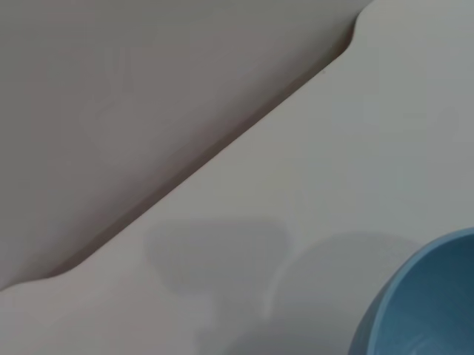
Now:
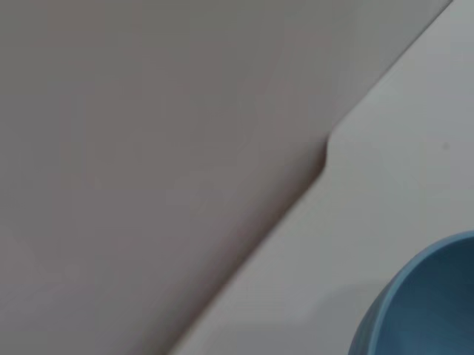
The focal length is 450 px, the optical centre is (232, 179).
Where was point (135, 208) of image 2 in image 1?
[162, 15]
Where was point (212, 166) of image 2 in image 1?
out of view
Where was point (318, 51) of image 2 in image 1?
out of view
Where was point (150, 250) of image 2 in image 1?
[166, 71]
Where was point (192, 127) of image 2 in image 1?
out of view
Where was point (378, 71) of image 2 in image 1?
out of view
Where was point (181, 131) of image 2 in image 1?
out of view
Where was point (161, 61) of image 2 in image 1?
out of view
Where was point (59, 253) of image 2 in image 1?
[81, 38]
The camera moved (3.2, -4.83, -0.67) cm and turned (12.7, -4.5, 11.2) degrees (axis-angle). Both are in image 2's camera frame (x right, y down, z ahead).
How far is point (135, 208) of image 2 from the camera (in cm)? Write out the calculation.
In image 1: (162, 15)
Lens distortion: small
With the camera's turn undone = (162, 15) rotated by (-12.7, 4.5, -11.2) degrees = (181, 134)
Shift in y = 134 - 208 = -74 px
Pixels from centre = 134 - 179 = -45 px
Depth = (focal length · move down - pixels from centre · move ahead) / shift = (450 · (-4.83) - (-45) · (-0.67)) / (-74) = (-2173.5 - 30.15) / (-74) = -2203.65 / (-74) = 29.8 cm
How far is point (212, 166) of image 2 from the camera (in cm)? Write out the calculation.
In image 1: out of view, so can't triangulate
Estimated depth ≈ 33.9 cm
